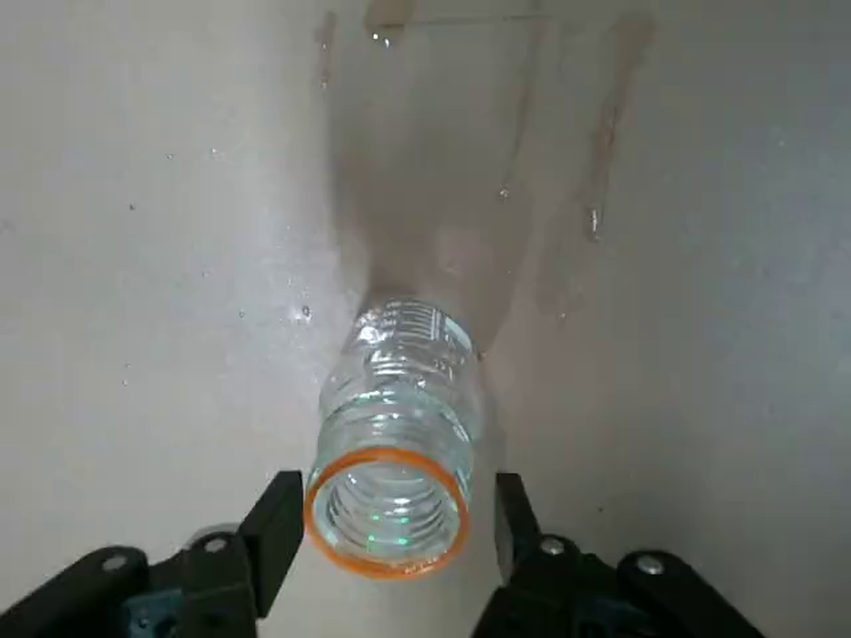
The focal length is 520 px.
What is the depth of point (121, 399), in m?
0.233
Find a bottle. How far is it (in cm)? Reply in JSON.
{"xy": [400, 399], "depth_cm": 14.9}
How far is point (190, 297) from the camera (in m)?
0.213
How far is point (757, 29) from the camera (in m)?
0.170
